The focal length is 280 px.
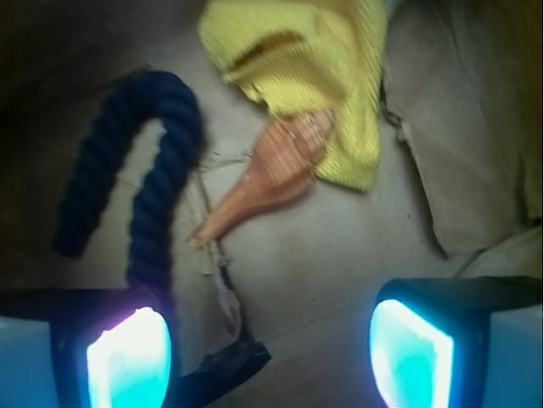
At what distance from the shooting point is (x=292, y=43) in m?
0.11

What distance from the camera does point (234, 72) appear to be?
4.83 inches

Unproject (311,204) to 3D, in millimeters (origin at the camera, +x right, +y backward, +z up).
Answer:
(26, -140, 2)

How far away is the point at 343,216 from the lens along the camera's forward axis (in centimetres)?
14.0

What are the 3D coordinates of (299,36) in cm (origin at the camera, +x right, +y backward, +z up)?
(1.6, -10.3, 6.5)

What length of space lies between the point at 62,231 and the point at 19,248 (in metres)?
0.04

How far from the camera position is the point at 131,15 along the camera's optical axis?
130mm

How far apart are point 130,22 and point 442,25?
0.16m

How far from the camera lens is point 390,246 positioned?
0.14 meters

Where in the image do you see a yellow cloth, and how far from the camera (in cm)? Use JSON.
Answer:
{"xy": [314, 68], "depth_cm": 11.1}

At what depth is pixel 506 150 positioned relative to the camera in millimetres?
133

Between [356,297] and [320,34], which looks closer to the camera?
[320,34]

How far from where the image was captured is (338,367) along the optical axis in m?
0.13

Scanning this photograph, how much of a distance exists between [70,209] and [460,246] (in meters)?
0.19

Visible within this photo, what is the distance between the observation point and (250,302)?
139mm

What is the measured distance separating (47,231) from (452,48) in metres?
0.23

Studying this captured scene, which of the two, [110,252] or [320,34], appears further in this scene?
[110,252]

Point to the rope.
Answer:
[174, 144]

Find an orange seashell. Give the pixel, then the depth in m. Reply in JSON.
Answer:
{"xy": [272, 174], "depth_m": 0.117}
